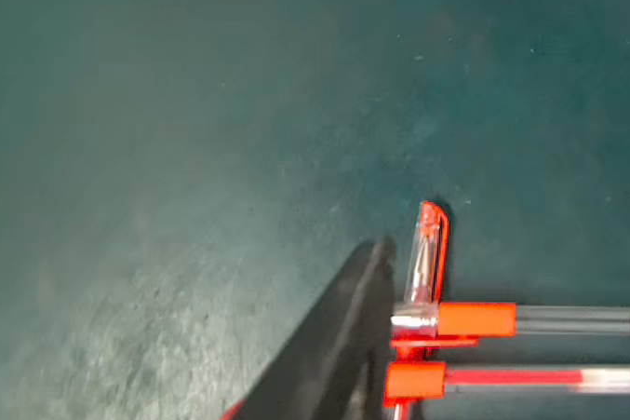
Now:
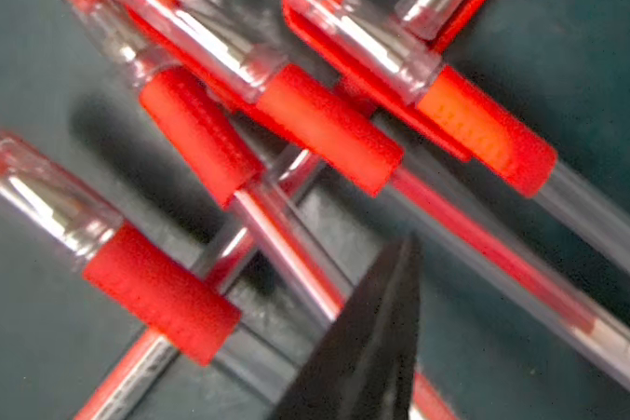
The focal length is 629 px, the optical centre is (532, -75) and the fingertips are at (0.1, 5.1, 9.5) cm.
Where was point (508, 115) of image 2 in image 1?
[482, 303]
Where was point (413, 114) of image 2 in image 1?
[437, 338]
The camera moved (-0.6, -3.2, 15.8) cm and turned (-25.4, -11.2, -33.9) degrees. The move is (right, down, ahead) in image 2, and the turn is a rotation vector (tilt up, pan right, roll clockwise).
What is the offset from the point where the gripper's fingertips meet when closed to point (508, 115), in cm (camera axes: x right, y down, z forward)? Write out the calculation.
In image 1: (482, 303)
Lens distortion: small, but non-square pixels can throw off triangulation
Estimated depth ≈ 13.6 cm
Right of the camera ≈ -0.5 cm
Down from the camera ≈ 3.8 cm
Offset = (right, down, depth) - fingertips = (-0.5, 3.8, 13.6) - (0.1, 5.1, 9.5) = (-0.6, -1.3, 4.1) cm
Between the fingers? no
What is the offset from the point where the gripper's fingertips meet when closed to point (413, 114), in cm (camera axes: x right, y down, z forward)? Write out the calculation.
In image 1: (437, 338)
Lens distortion: small, but non-square pixels can throw off triangulation
Estimated depth ≈ 13.5 cm
Right of the camera ≈ -2.6 cm
Down from the camera ≈ 3.8 cm
Offset = (right, down, depth) - fingertips = (-2.6, 3.8, 13.5) - (0.1, 5.1, 9.5) = (-2.7, -1.3, 4.0) cm
Between the fingers? no
